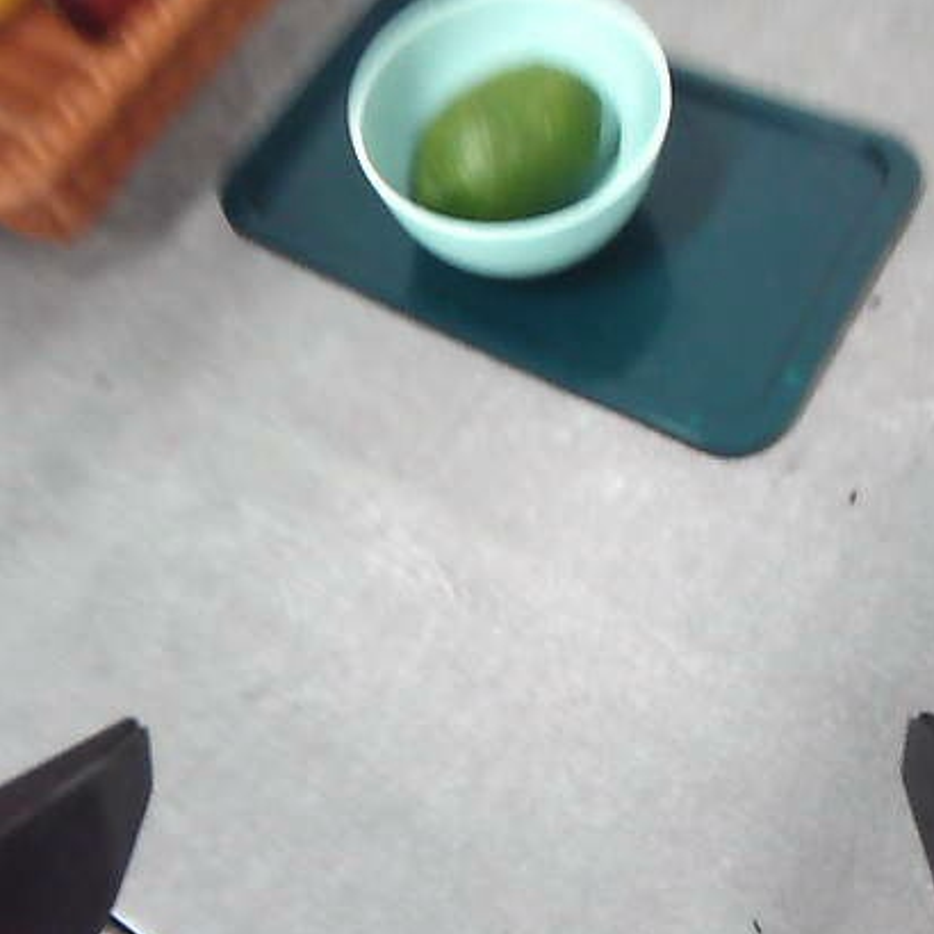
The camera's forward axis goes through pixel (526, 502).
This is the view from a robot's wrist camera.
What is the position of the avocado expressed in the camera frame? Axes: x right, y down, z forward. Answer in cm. (-0.6, -13.3, 38.2)
